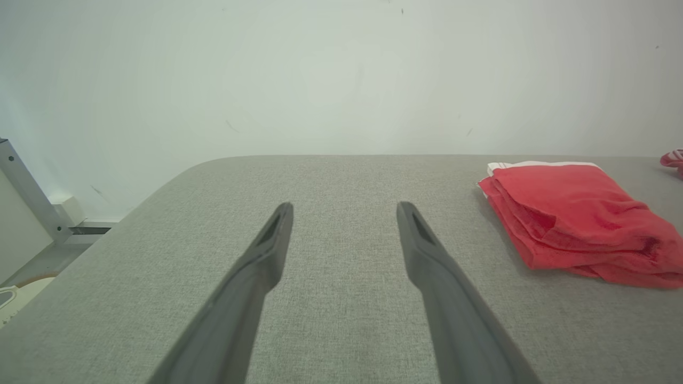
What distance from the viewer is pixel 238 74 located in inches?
22.60

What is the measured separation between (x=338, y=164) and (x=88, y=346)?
0.365 m

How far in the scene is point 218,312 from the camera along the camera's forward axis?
0.062 meters

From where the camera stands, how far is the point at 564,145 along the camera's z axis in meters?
0.625

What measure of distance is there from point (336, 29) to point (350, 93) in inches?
5.11

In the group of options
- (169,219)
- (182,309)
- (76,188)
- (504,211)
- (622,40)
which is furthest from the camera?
(76,188)

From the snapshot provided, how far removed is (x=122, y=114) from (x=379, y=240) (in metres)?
0.744

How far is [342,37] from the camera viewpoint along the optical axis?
0.533m

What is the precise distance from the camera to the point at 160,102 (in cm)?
61.0

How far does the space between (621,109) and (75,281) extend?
103.8 cm

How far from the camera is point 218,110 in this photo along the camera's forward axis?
0.614 metres

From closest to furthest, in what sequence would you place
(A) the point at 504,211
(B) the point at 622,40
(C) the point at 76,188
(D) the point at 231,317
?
1. (D) the point at 231,317
2. (A) the point at 504,211
3. (B) the point at 622,40
4. (C) the point at 76,188

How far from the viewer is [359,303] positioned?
0.218 m

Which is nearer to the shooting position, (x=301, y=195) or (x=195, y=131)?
(x=301, y=195)

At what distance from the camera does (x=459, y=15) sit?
0.504m

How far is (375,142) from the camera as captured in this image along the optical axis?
2.107 ft

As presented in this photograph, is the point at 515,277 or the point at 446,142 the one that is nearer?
the point at 515,277

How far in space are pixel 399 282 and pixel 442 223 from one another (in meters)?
0.097

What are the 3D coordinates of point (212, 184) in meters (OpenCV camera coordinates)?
(-0.205, -0.029, 0.404)

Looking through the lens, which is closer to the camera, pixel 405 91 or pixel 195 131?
pixel 405 91

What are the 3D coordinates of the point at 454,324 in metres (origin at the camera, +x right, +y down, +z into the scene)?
(0.028, 0.030, 0.063)

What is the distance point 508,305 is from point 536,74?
0.580m

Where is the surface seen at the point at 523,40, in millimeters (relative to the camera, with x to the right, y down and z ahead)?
(378, -341, 519)
